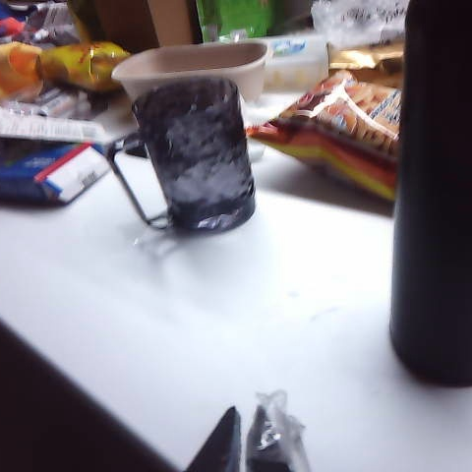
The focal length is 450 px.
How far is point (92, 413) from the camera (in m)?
0.238
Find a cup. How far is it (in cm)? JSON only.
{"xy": [191, 132], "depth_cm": 29.8}
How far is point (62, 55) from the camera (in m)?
0.571
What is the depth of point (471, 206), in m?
0.163
